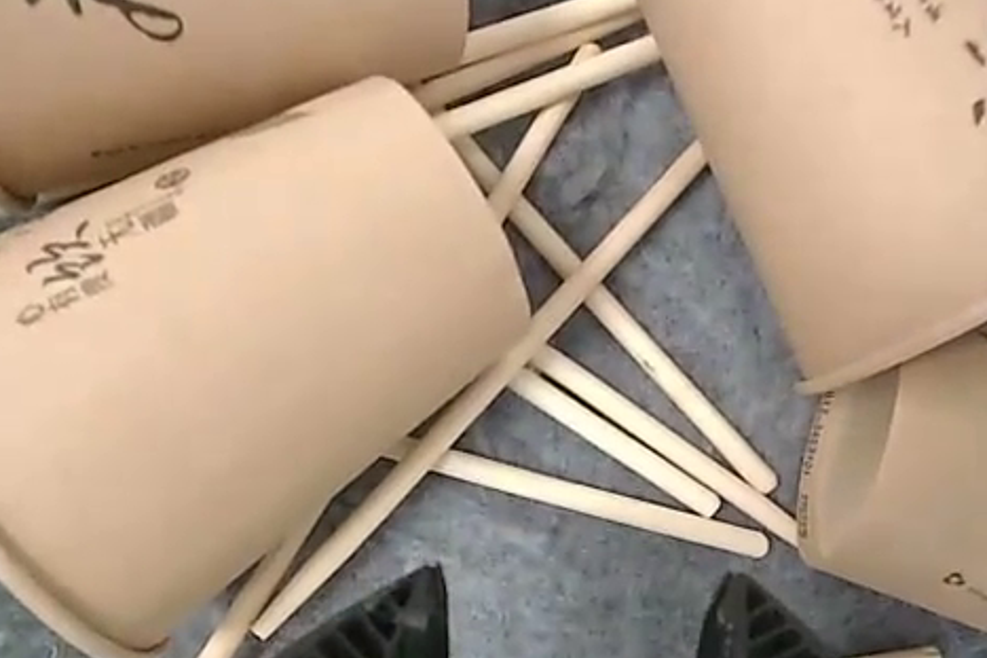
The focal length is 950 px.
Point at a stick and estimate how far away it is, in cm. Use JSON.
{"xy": [565, 371], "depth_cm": 20.6}
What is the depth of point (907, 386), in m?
0.16
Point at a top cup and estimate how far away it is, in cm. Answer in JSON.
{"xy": [70, 64], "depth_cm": 14.7}
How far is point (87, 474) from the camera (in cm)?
13.2
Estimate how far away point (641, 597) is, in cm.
20.6
